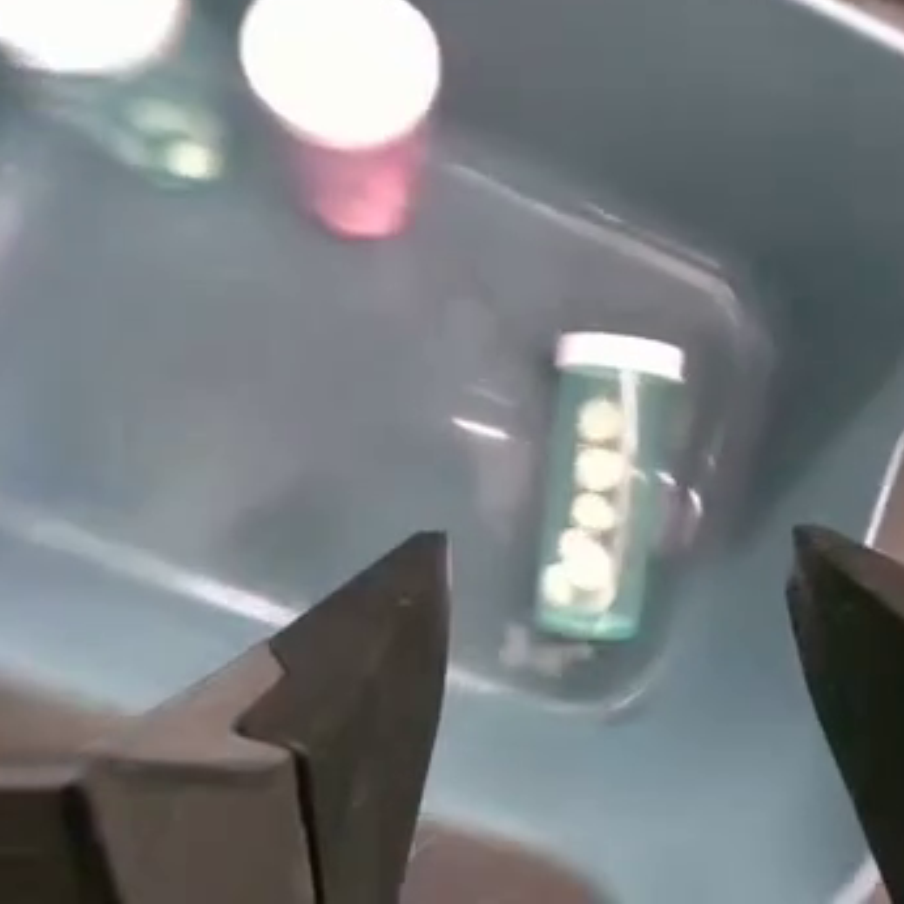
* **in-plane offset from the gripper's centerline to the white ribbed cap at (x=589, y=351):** 3 mm to the left and 5 mm up
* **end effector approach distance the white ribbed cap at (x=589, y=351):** 89 mm
